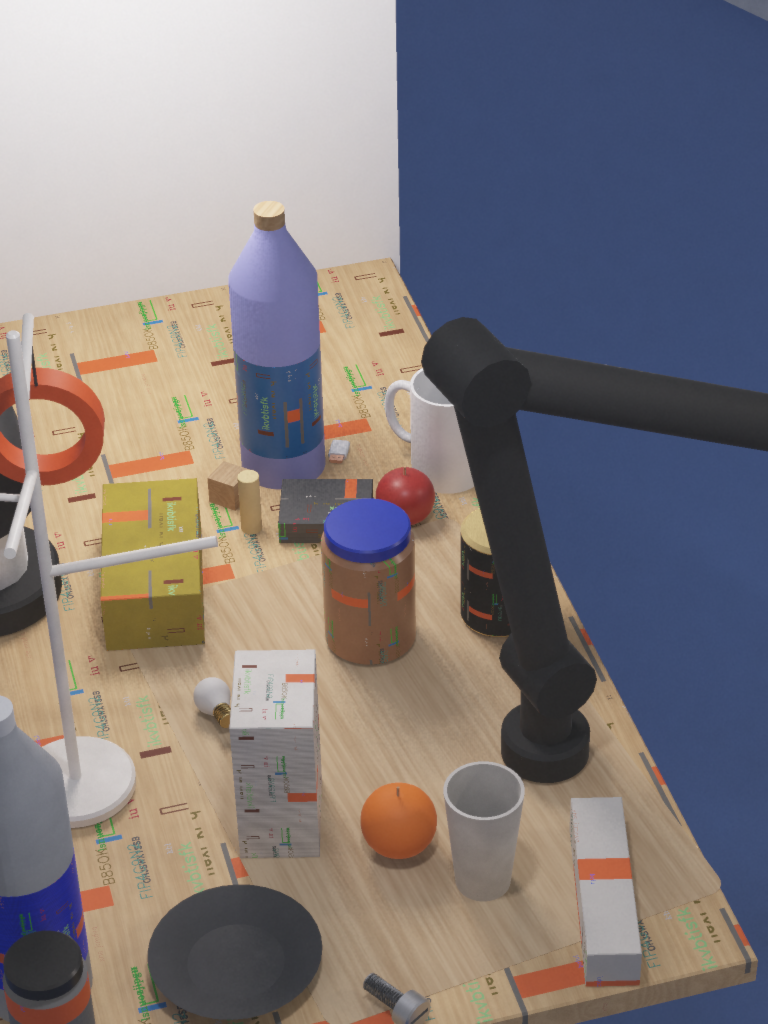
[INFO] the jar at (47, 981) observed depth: 1.75 m
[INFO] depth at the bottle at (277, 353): 2.33 m
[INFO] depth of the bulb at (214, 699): 2.16 m
